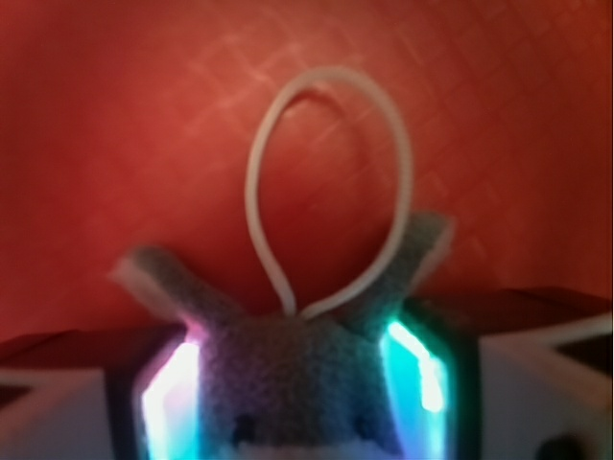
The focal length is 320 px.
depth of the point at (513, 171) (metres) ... 0.08
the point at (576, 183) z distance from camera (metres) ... 0.09
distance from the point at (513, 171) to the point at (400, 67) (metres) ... 0.04
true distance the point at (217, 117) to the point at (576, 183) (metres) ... 0.10
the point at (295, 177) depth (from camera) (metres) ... 0.08
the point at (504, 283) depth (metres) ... 0.09
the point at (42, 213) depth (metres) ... 0.08
